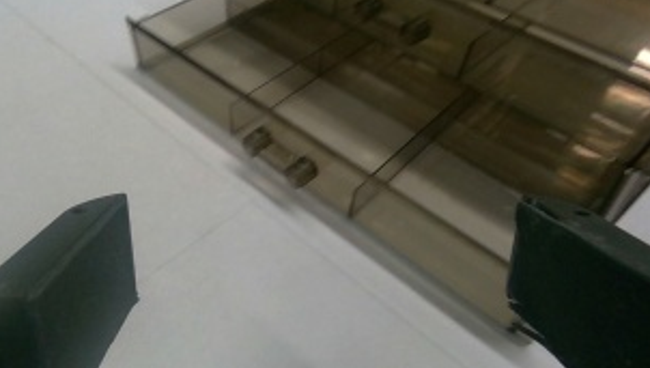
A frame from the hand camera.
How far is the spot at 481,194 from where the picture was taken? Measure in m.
About 0.218 m.
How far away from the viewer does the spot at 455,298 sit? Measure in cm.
That's 18.0 cm.
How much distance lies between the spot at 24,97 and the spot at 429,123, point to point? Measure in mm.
Approximately 204 mm.
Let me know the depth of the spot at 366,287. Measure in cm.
Somewhere near 17.9 cm.
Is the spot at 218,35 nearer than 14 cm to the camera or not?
No
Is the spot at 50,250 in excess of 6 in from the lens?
No
